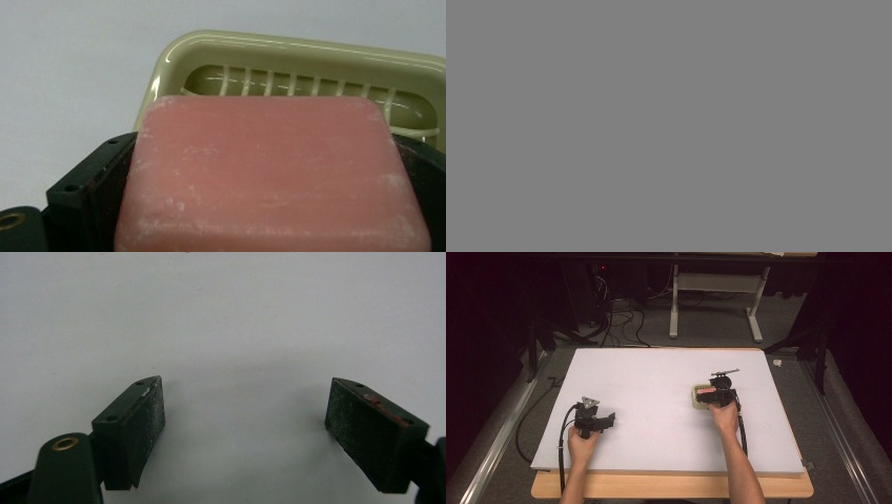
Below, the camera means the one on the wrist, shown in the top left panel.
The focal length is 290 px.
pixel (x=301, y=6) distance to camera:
15.6 cm
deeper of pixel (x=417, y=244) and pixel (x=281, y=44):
pixel (x=281, y=44)
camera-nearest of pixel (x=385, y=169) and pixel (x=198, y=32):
pixel (x=385, y=169)
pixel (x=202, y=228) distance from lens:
6.3 cm
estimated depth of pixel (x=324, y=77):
11.6 cm
